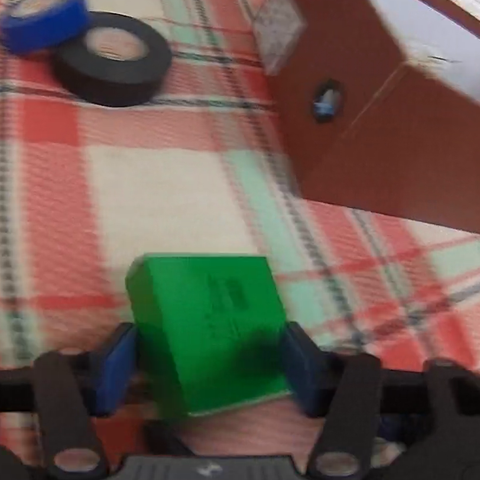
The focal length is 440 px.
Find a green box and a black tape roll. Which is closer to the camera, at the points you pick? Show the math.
Green box: pixel (214, 332), depth ≈ 14.7 cm
Black tape roll: pixel (113, 60), depth ≈ 23.5 cm
Compare the depths: 14.7 < 23.5
Closer to the camera: green box
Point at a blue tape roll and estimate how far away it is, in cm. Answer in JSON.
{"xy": [44, 17], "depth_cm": 21.0}
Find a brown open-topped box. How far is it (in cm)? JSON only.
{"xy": [427, 110], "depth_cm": 19.0}
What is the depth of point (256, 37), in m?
0.333
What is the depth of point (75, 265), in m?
0.173
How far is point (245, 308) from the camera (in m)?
0.155
